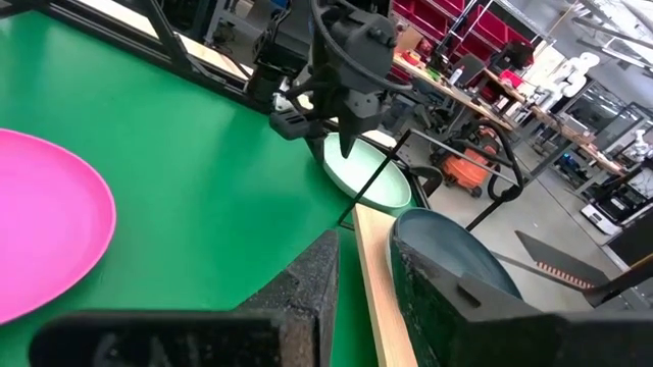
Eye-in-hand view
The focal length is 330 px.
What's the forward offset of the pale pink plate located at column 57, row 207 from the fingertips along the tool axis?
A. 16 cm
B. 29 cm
A
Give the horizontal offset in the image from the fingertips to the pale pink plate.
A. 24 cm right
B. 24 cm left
B
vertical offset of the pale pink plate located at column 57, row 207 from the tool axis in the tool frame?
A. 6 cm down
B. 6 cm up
A
